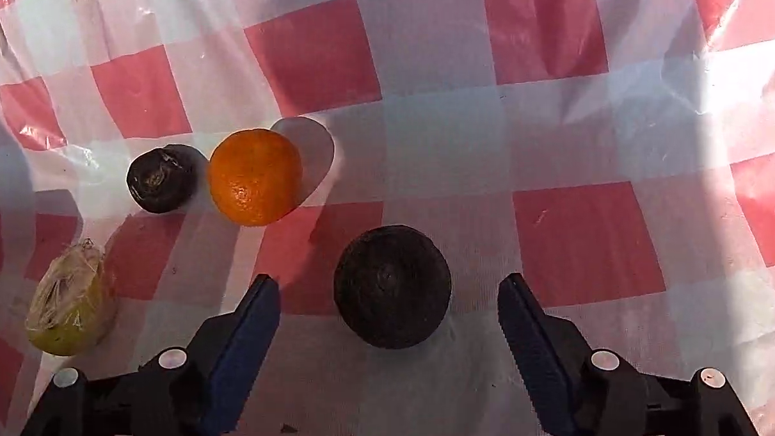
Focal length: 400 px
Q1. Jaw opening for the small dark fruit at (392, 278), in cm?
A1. approx. 3.9 centimetres

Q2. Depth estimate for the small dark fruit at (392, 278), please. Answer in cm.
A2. approx. 12.0 centimetres

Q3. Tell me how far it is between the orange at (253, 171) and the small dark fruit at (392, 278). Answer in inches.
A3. approx. 3.1 inches

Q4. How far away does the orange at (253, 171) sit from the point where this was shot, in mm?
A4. approx. 159 millimetres

